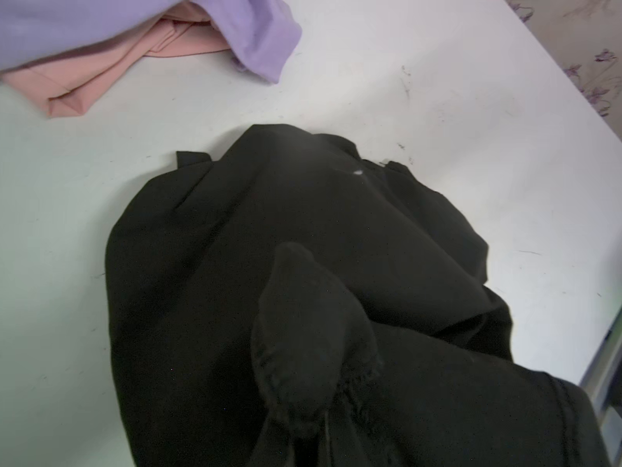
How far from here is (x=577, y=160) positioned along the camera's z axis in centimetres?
34.9

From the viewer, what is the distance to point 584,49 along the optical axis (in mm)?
437

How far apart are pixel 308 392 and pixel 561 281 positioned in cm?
34.4

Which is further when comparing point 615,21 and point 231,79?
point 615,21

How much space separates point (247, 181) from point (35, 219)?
0.146m

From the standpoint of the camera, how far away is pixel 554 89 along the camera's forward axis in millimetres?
383

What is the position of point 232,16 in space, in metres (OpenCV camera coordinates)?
(-0.060, -0.155, 0.198)

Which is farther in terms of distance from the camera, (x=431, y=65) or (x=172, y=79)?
(x=431, y=65)

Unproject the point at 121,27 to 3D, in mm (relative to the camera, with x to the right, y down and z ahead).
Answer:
(-118, -119, 160)

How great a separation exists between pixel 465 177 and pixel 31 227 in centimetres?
37.4

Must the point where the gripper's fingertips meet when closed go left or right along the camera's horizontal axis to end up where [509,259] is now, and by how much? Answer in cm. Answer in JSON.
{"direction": "right", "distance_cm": 20.5}

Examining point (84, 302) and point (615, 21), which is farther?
point (615, 21)

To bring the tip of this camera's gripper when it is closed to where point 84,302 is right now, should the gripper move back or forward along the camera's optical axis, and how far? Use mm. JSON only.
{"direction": "forward", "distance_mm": 72}

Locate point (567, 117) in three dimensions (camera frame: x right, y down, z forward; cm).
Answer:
(36.3, -15.3, 37.1)

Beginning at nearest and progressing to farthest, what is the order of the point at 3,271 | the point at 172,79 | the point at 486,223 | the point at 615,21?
1. the point at 3,271
2. the point at 172,79
3. the point at 486,223
4. the point at 615,21

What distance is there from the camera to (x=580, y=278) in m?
0.291

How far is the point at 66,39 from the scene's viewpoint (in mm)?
150

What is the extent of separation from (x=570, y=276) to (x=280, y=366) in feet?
1.196

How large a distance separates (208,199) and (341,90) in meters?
0.192

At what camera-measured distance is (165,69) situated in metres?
0.225

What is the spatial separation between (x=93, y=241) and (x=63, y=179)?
1.90 inches

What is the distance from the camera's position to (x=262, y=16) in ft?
0.681

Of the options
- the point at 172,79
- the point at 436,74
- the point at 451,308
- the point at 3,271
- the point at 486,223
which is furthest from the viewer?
the point at 436,74

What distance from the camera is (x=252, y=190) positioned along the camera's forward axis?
15.4 centimetres

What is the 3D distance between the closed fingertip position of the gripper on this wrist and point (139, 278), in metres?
0.100

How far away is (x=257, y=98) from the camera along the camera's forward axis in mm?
243

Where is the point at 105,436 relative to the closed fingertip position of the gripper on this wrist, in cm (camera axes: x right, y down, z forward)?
(-11.9, 6.1, 5.8)
